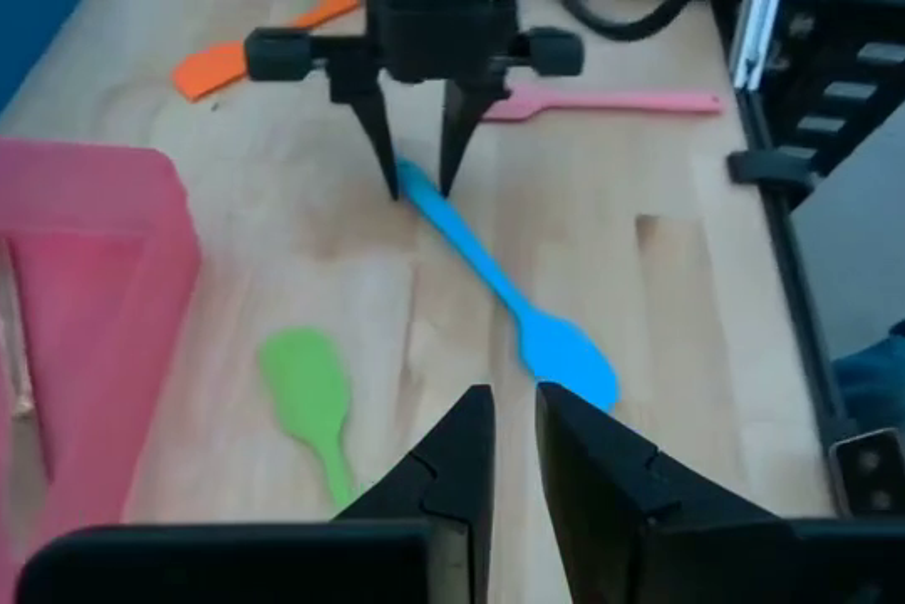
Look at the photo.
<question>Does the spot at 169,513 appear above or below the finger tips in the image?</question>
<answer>below</answer>
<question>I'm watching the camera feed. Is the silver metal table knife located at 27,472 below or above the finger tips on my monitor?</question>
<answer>below</answer>
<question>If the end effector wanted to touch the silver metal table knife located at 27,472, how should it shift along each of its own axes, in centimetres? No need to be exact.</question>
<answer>left: 22 cm; down: 11 cm; forward: 12 cm</answer>
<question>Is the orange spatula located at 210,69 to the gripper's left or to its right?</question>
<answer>left</answer>
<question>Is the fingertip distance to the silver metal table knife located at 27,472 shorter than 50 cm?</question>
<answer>yes</answer>
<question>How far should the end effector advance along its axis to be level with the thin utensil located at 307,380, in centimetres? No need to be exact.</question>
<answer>16 cm</answer>
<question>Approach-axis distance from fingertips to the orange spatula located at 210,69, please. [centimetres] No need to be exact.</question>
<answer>33 cm</answer>
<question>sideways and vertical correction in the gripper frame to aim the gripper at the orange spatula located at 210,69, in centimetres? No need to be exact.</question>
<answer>left: 19 cm; up: 8 cm</answer>
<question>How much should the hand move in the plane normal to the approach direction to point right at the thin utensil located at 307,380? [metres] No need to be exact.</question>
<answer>left: 0.09 m; down: 0.08 m</answer>
